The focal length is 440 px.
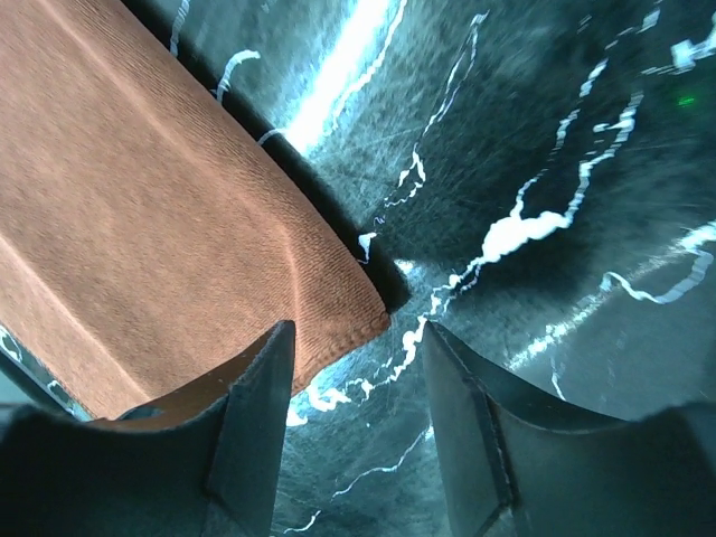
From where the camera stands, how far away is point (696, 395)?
5.43 inches

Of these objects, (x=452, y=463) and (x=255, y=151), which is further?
(x=255, y=151)

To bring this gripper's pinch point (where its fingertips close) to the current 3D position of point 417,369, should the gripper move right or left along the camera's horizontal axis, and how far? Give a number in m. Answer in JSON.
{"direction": "right", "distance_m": 0.025}

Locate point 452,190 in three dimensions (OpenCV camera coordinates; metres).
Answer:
(0.029, -0.027, 0.142)

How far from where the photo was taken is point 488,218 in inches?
5.54

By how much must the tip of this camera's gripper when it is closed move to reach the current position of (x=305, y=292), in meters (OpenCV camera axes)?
(-0.020, -0.012, 0.018)

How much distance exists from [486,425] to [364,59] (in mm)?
112

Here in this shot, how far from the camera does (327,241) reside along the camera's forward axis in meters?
0.16

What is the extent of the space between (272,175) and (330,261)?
3.7cm

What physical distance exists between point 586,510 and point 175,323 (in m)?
0.21

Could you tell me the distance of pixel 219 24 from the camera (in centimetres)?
14.9

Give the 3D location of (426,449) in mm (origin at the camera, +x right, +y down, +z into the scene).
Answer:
(29, 81, 200)

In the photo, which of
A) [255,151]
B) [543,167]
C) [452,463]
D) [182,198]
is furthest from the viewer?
[182,198]

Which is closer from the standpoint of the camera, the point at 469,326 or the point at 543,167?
the point at 543,167

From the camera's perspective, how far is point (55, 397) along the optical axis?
14.12 inches

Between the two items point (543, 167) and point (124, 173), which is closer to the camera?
point (543, 167)

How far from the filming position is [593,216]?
12.8 cm

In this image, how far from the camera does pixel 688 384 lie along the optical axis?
0.14m

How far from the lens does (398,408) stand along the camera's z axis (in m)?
0.20

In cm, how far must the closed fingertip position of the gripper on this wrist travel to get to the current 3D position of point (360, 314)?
1.4

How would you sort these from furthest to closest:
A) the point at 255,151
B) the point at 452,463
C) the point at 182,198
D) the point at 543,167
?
the point at 182,198
the point at 255,151
the point at 543,167
the point at 452,463

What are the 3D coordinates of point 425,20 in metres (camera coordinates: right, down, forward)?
(0.018, -0.071, 0.123)

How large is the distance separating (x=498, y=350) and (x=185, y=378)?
0.16m

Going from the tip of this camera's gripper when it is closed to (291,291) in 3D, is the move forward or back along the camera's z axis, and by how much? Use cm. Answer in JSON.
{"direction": "forward", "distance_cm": 3.4}

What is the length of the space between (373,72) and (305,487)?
0.749 feet

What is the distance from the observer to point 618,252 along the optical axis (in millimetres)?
129

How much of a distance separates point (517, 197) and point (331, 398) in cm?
13.0
